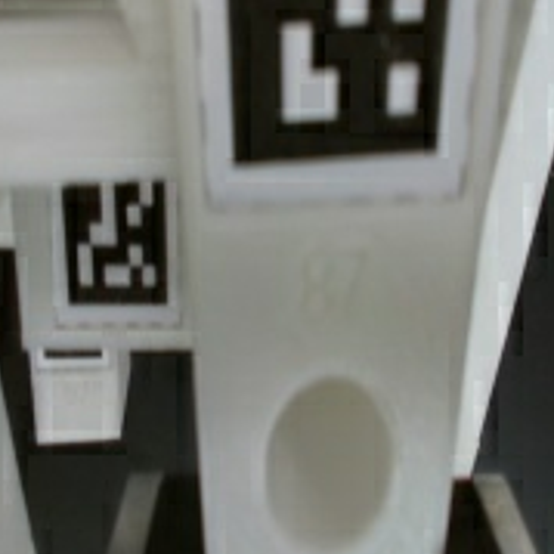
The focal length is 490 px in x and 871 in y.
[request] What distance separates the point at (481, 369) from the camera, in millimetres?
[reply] 197 millimetres
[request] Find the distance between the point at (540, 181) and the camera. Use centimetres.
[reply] 18.0 centimetres
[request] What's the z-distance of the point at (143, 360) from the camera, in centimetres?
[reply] 21.4 centimetres
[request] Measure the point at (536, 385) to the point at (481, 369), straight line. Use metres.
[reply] 0.056 metres
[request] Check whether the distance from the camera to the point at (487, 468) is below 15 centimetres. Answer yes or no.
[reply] no
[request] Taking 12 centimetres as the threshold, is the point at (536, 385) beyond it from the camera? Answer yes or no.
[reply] yes
